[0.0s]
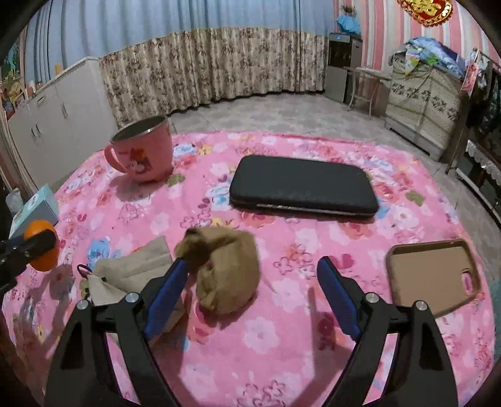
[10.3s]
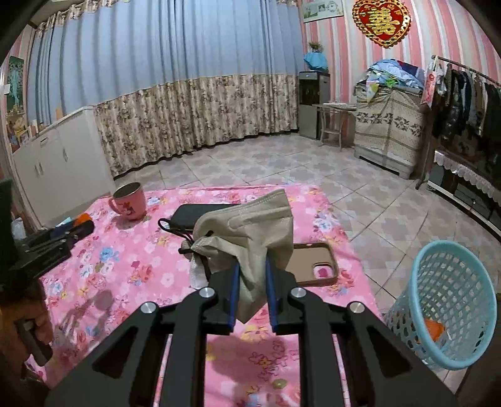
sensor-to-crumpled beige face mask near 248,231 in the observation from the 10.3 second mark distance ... 12 centimeters.
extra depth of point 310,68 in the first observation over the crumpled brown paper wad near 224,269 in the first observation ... 199 centimeters.
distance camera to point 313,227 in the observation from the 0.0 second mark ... 17 centimeters.
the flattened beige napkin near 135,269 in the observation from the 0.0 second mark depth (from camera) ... 12 centimeters.
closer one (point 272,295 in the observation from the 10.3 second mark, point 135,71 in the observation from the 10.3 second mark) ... Point 272,295 in the observation from the 10.3 second mark.
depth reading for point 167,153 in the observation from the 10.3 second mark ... 220 centimeters.
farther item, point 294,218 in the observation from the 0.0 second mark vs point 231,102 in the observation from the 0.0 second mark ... Point 231,102 in the observation from the 0.0 second mark.
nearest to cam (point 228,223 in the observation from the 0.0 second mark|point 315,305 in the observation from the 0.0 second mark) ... Point 315,305 in the observation from the 0.0 second mark.
